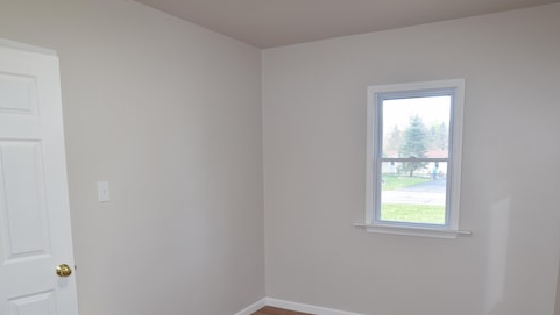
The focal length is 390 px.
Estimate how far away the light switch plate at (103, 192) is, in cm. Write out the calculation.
Edges: (102, 180), (103, 202)
Physical span ≈ 13.8 cm
Apparent span = sqrt((103 - 102)^2 + (202 - 180)^2) = 22 px
Distance = focal length * physical span / apparent span = 390 * 13.8 / 22 = 244.6 cm
